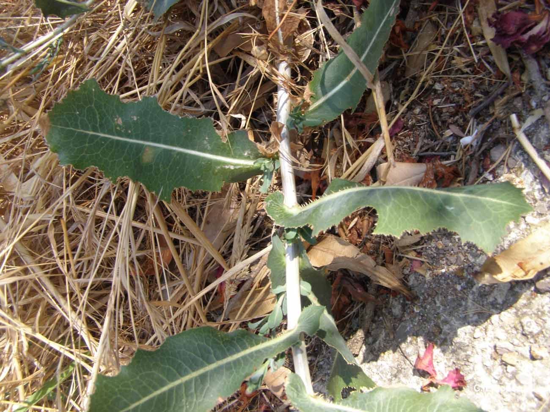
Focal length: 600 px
how much further back is pixel x=40, y=105 compared to the wilted red leaf fragment at x=430, y=369
(in m) Use a full sentence.
Answer:
Along the depth axis, pixel x=40, y=105 lies beyond the wilted red leaf fragment at x=430, y=369 by 0.064 metres.
Check whether the distance from the camera to the curled dry leaf at x=353, y=262 exceeds 0.1 metres.
Answer:
yes
What's the range from the camera to the pale green stem at x=290, y=248? (in m) Use a full sentence.
Answer:
The pale green stem at x=290, y=248 lies at roughly 0.274 metres from the camera.
Quick one: depth of pixel x=547, y=12? (in m) Tell me briefly.
Answer:
In camera coordinates, pixel x=547, y=12 has a depth of 0.264 metres.
Report the depth value at pixel x=347, y=160. (in m) Tell me briefly.
Answer:
The camera sees pixel x=347, y=160 at a depth of 0.308 metres.
